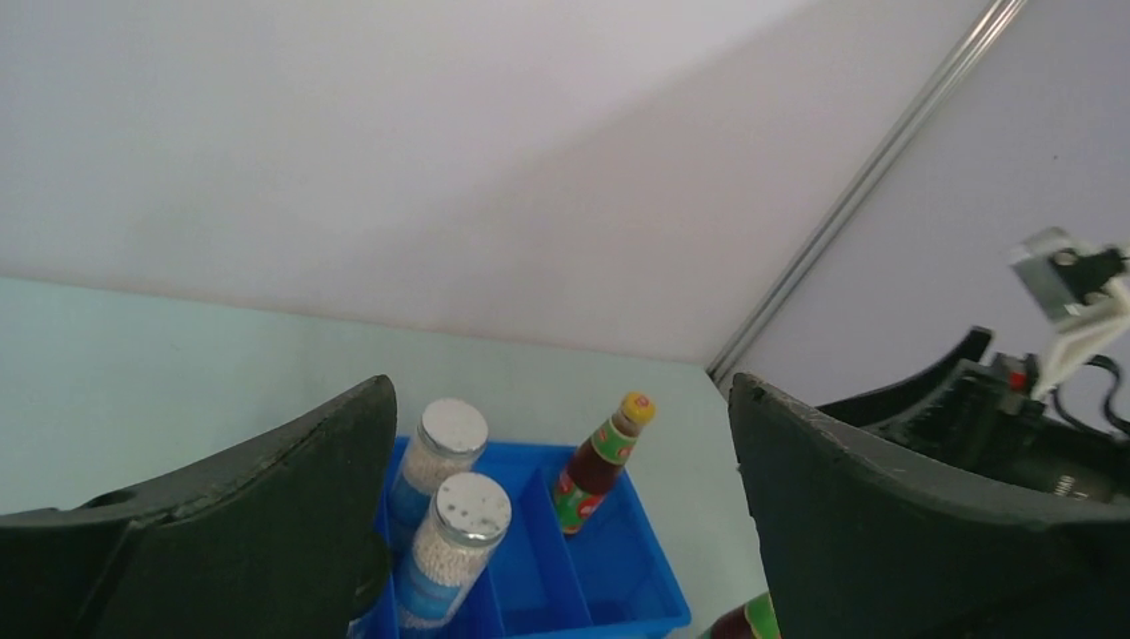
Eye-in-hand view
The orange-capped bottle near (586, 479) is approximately 4.8 centimetres in width.
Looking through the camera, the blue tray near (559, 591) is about 53.2 centimetres away.
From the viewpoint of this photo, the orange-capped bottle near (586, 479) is 56.1 centimetres away.
